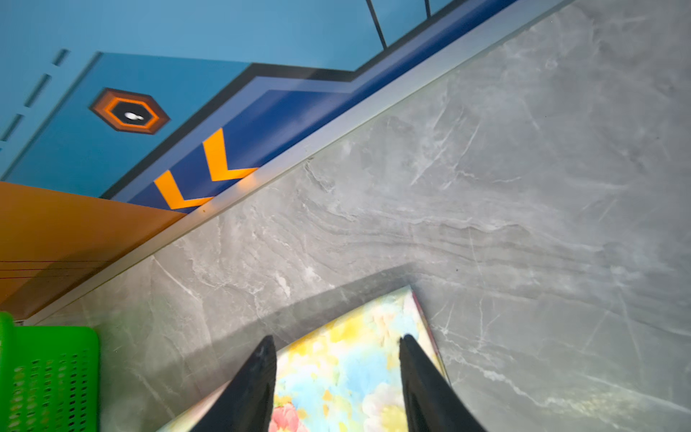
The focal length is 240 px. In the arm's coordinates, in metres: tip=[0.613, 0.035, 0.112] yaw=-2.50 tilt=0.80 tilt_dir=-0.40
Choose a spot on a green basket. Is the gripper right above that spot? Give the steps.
Green basket: pixel (66, 356)
Going straight down, the gripper lands at: (395, 306)
Offset right in the picture ≈ -0.430 m
Offset up in the picture ≈ -0.082 m
Picture right, in the arm's axes = (cos(yaw), sin(yaw)) = (cos(-2.50), sin(-2.50)) = (-0.801, -0.598)
Picture up, in the arm's axes = (-sin(yaw), cos(yaw)) = (0.598, -0.801)
Move = offset right · picture right + offset up · picture up = -0.430 · (-0.801, -0.598) + (-0.082) · (0.598, -0.801) = (0.295, 0.323) m
Target = tip + move = (0.613, 0.035) + (0.295, 0.323) = (0.908, 0.358) m
Distance to move = √(0.295² + 0.323²) = 0.437 m
Lined up (within 0.02 m)? 0.437 ≥ 0.02, so no
